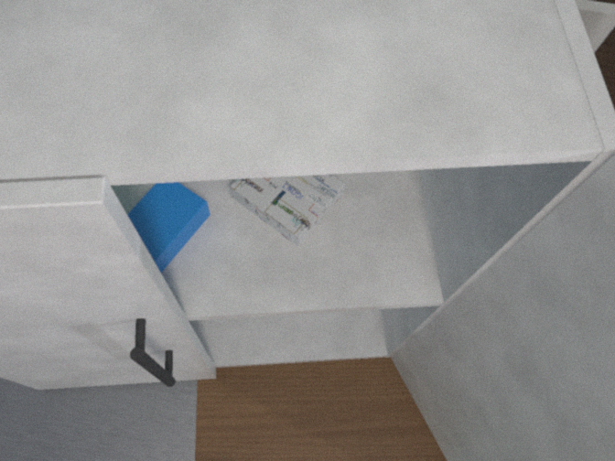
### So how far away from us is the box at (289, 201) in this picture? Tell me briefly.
The box at (289, 201) sits 53.4 centimeters from the camera.

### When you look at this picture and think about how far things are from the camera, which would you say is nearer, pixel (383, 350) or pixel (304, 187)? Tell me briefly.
Weighing pixel (383, 350) against pixel (304, 187) for camera distance, the nearer is pixel (304, 187).

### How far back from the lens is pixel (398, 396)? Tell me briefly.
In camera coordinates, pixel (398, 396) has a depth of 77.2 centimeters.

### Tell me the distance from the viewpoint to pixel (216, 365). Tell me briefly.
Seen from the camera, pixel (216, 365) lies at a depth of 76.1 centimeters.

